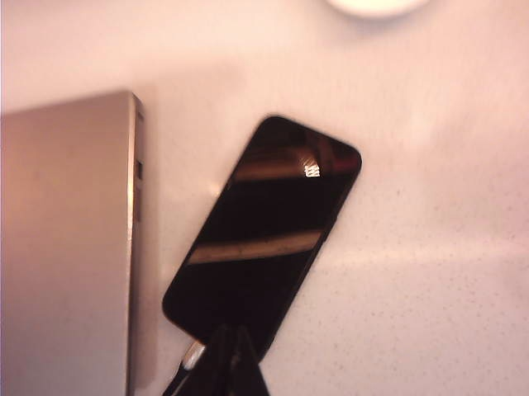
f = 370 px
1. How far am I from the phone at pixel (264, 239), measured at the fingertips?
15.9 centimeters
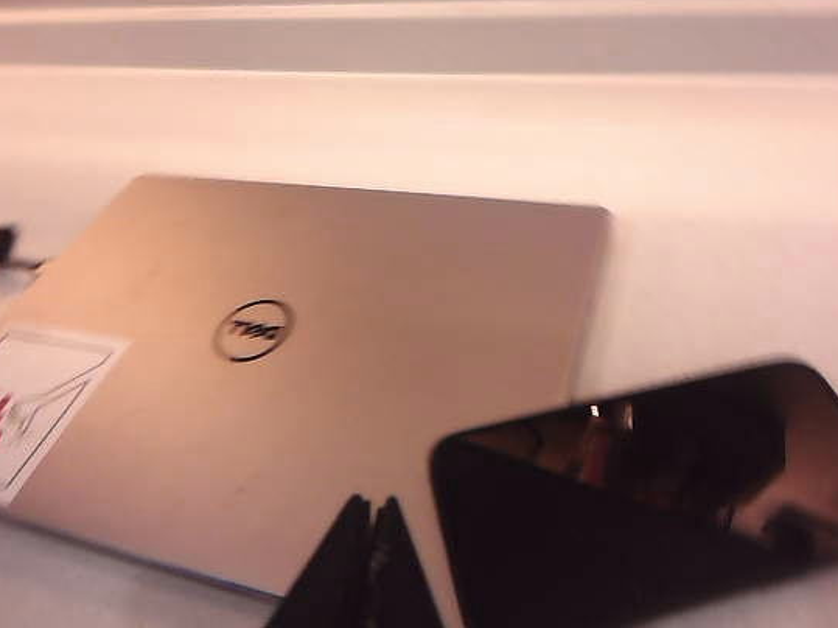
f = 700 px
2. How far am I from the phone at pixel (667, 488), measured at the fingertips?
20.4 centimeters
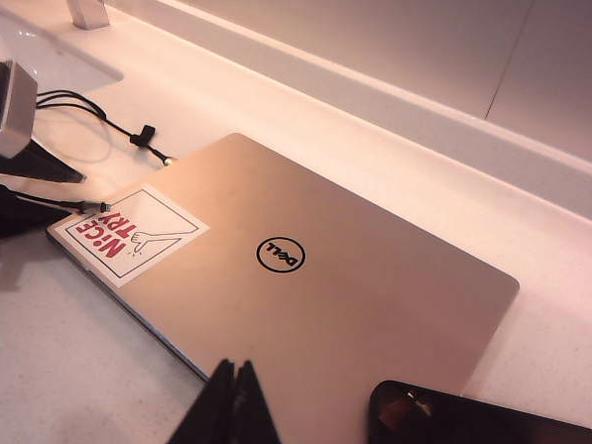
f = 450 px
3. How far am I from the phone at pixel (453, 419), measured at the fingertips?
22.8 centimeters
